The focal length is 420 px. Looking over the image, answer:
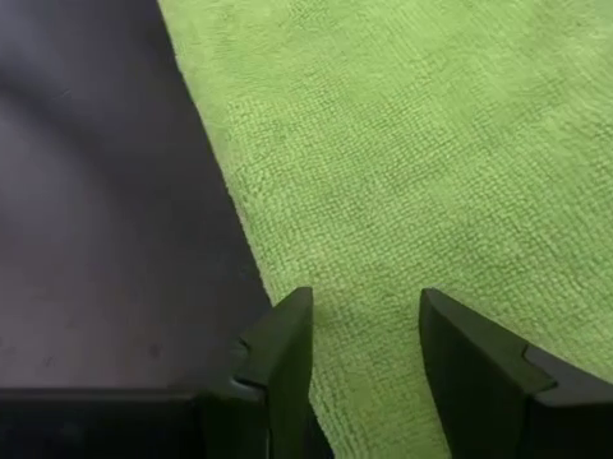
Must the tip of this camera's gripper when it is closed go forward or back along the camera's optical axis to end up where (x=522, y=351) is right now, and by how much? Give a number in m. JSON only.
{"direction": "back", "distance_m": 0.039}

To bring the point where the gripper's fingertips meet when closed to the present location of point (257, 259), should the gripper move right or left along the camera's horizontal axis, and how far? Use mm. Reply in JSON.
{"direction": "left", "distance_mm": 32}

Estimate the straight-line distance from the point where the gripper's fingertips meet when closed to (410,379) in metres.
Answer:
0.022

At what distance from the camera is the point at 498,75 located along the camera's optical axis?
12.6cm

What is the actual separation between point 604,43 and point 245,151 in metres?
0.117

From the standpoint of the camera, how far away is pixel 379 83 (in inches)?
5.42

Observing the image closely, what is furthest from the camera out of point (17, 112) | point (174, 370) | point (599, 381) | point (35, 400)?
point (17, 112)

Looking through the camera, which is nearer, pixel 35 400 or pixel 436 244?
pixel 35 400

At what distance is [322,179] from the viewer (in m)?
0.131

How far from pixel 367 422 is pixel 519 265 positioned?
5.7 centimetres

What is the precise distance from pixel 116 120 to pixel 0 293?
8.6 cm

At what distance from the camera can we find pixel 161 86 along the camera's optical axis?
18.5 cm

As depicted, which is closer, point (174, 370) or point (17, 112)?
point (174, 370)

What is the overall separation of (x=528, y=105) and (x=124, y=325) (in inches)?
5.84

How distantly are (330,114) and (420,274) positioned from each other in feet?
0.205

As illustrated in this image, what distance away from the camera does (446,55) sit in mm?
134

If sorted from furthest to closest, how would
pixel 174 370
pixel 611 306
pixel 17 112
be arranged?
pixel 17 112 > pixel 174 370 > pixel 611 306

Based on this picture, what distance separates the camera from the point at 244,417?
0.046 metres

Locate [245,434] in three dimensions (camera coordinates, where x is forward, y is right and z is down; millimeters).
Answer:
(47, -7, 23)

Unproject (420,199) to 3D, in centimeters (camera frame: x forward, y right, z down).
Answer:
(11.9, 3.4, -0.9)

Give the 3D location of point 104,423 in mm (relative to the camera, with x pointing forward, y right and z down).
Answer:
(36, -17, 17)

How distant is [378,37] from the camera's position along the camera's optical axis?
145mm

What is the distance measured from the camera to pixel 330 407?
10.8 centimetres

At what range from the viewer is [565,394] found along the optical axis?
0.055 m

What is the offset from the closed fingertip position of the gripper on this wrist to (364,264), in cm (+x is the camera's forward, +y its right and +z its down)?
(0.9, 0.0, -0.9)

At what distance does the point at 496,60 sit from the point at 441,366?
9.8cm

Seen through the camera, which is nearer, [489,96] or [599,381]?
[599,381]
